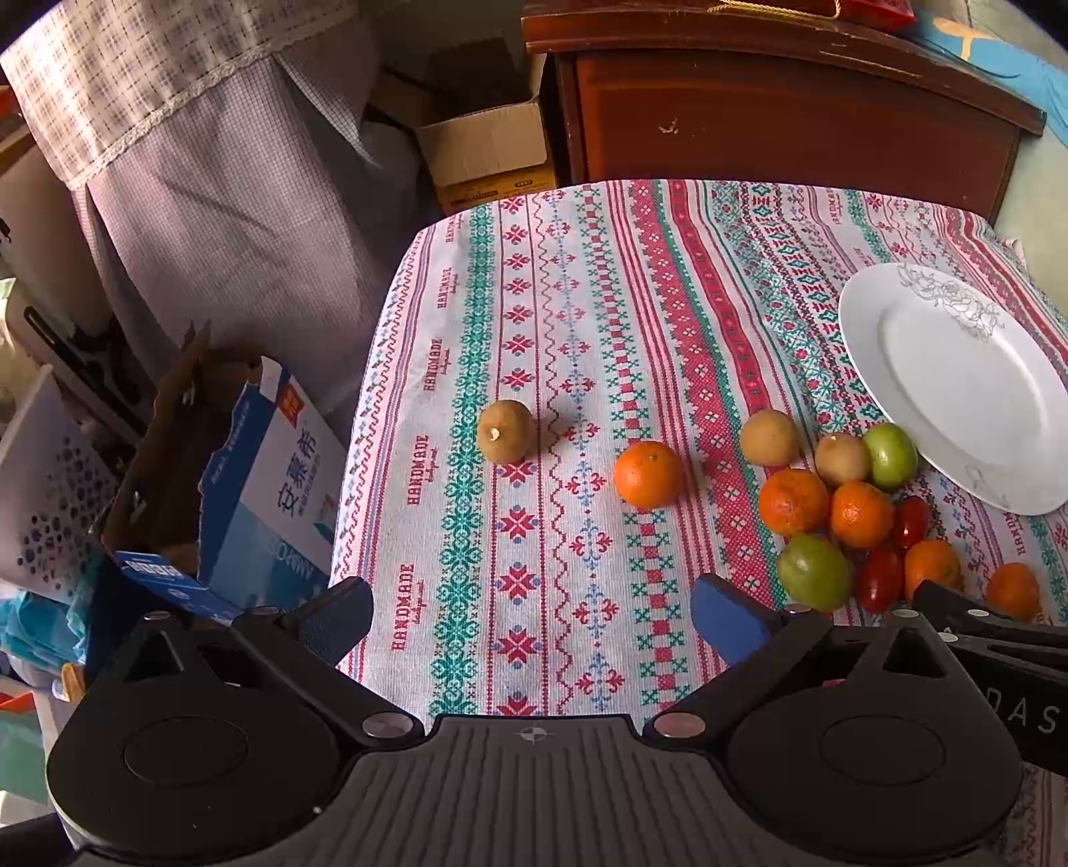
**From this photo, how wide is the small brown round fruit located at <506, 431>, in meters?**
0.027 m

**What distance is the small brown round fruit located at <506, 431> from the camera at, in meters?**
0.227 m

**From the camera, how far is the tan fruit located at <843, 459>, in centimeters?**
19.7 cm

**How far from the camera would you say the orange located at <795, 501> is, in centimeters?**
18.6 cm

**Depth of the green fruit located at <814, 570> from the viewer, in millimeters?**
172 mm

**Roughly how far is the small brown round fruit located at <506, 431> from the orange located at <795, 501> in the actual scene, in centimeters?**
13.1 cm

